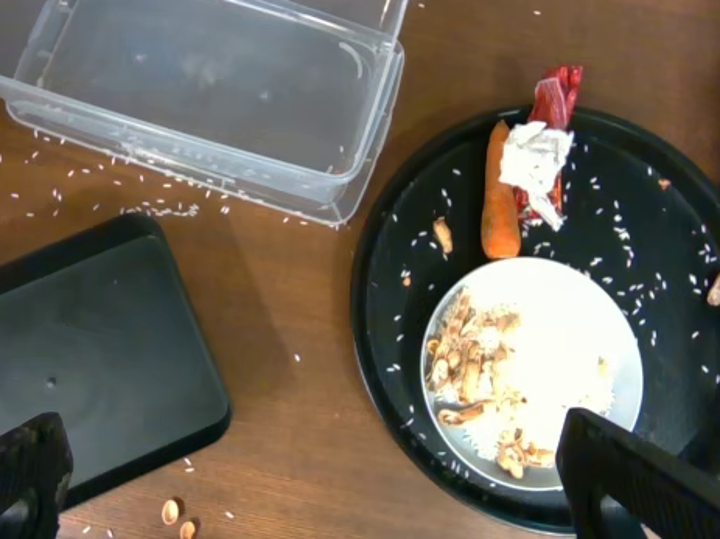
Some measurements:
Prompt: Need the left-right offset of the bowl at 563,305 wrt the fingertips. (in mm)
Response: About 211 millimetres to the right.

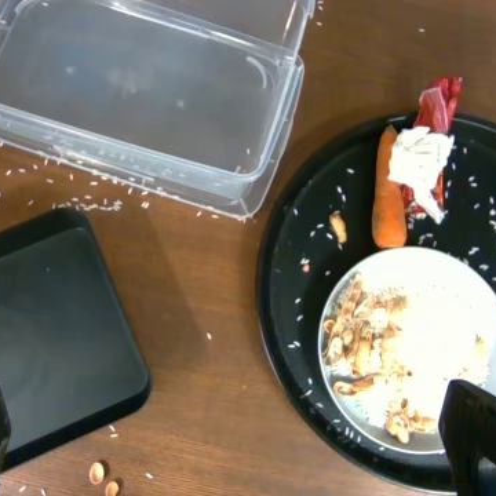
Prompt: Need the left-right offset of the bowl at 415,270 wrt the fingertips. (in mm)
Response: About 180 millimetres to the right.

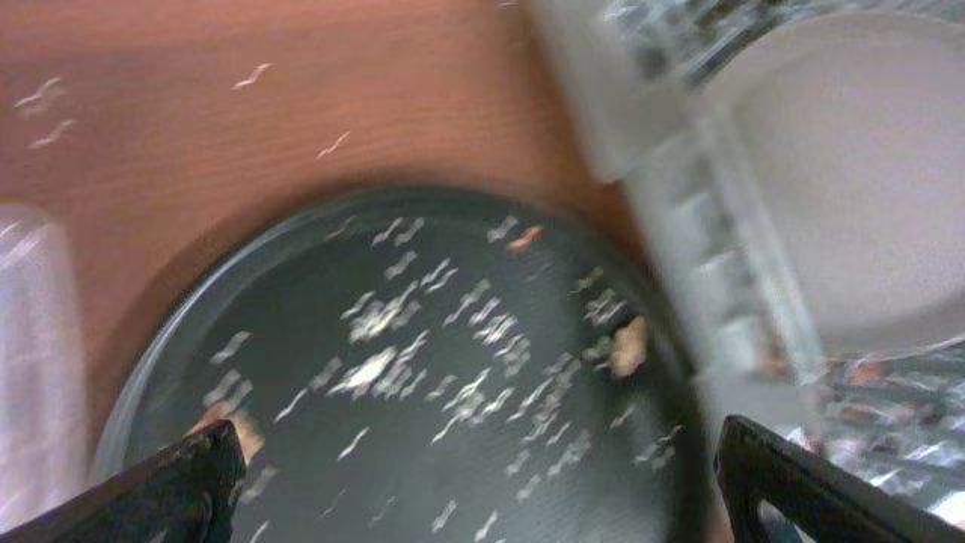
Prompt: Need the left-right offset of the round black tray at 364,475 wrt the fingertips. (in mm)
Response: About 70 millimetres to the left.

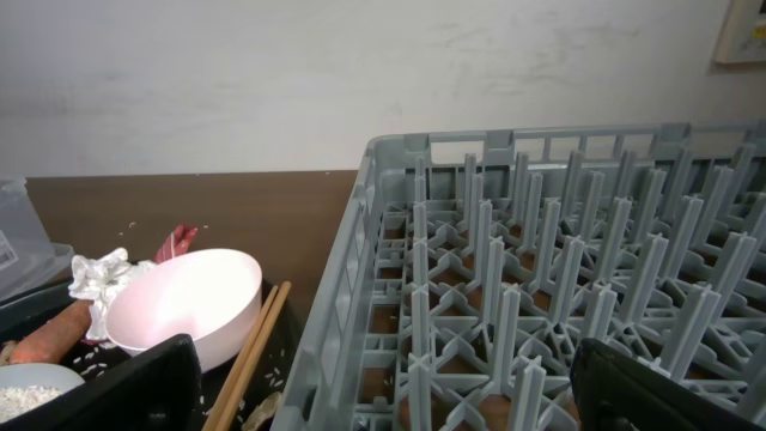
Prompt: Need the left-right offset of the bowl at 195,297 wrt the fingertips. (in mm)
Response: About 171 millimetres to the left.

